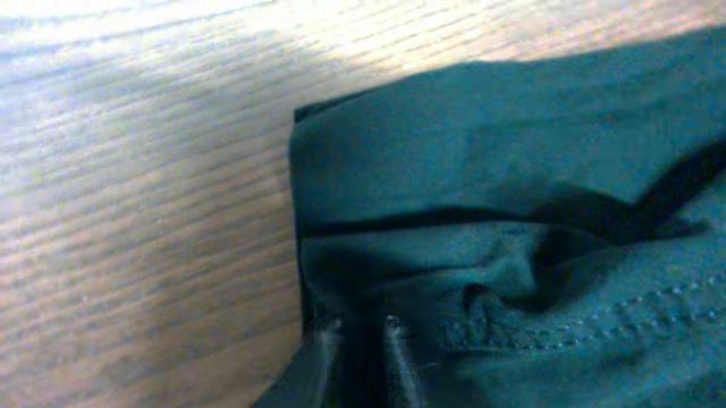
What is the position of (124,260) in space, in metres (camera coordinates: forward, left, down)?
(0.117, 0.078, 0.018)

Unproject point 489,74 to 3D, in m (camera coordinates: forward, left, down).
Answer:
(0.143, -0.048, -0.051)

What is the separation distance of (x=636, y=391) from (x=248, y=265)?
12.5 cm

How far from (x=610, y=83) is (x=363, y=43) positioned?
10.2 cm

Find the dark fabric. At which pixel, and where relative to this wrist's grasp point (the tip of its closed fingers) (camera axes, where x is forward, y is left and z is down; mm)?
[512,170], offset (37, -53, -46)

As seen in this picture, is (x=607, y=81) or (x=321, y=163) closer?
(x=321, y=163)

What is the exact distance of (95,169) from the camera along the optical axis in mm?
128

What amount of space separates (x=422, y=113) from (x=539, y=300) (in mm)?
73

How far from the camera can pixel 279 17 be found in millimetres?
157

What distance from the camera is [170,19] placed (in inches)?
6.03

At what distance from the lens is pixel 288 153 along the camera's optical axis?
13.4cm

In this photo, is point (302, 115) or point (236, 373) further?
point (302, 115)

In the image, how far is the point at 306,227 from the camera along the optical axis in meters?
0.121

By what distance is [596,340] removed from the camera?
0.112 meters

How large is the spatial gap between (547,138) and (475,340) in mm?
79

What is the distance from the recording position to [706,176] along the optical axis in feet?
0.447

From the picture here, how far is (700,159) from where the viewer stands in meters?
0.139

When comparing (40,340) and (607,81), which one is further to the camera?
(607,81)
